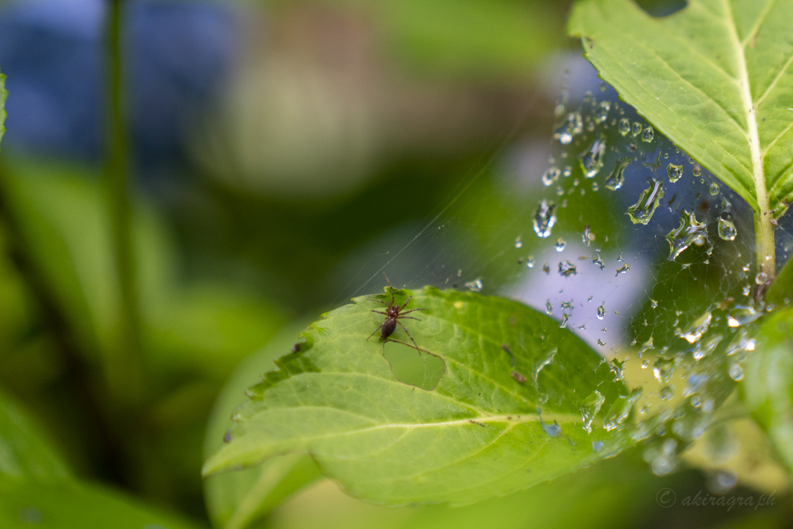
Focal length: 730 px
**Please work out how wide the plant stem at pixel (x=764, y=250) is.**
0.003 metres

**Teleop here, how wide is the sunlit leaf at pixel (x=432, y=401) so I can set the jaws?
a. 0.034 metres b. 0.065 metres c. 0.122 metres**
a.

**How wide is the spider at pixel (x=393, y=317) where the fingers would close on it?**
0.010 metres

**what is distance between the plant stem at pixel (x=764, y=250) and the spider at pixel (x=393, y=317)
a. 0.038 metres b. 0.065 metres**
b.

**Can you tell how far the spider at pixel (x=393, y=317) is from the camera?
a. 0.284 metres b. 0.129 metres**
b.

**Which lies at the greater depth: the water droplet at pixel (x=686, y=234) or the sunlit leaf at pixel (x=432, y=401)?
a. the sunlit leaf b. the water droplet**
b.

